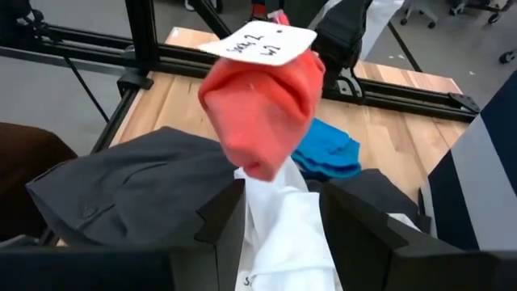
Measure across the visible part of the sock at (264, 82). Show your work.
Real span ≈ 5.9 cm
Edges: (239, 30), (296, 146)
Span in pixels = √((296 - 239)² + (146 - 30)²) = 129 px
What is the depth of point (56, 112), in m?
1.349
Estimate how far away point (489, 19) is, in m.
3.336
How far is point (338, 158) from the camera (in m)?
0.379
